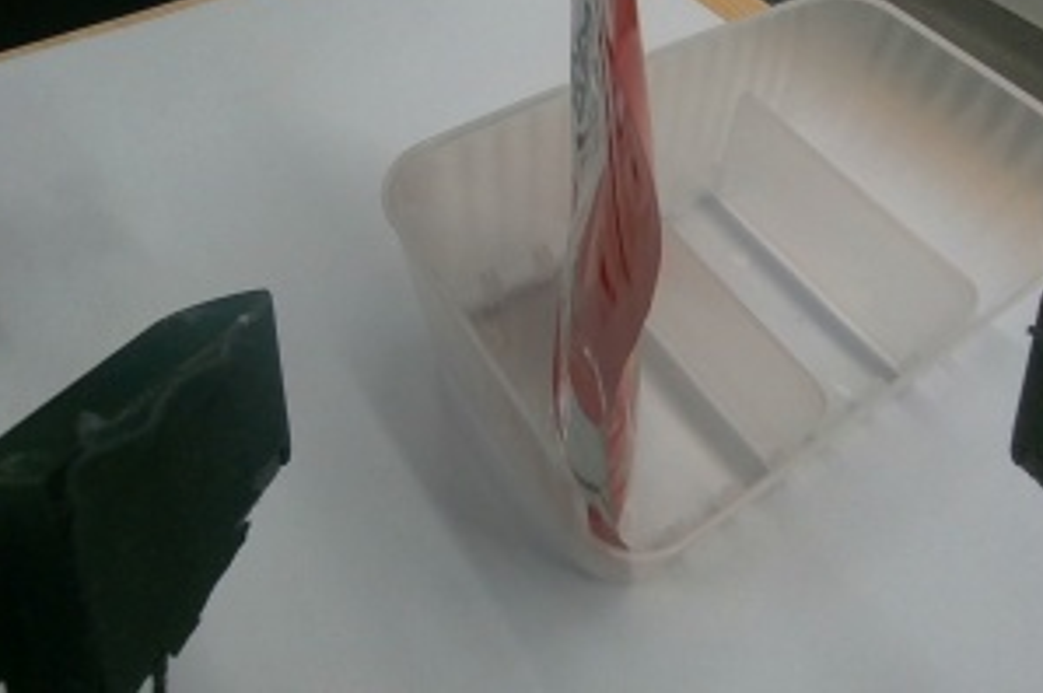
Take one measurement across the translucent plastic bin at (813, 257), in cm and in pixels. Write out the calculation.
True size ≈ 16.3 cm
Opposite edges: (653, 53), (849, 413)
Size in the image = √((849 - 653)² + (413 - 53)²) = 410 px
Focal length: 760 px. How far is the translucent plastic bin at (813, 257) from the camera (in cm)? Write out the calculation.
Distance from the camera = focal length × true size / size in the image = 760 × 16.3 / 410 = 30.2 cm
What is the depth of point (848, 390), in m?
0.311
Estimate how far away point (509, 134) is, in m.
0.268
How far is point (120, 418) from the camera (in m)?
0.062
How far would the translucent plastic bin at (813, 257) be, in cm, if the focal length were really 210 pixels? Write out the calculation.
Distance from the camera = focal length × true size / size in the image = 210 × 16.3 / 410 = 8.3 cm
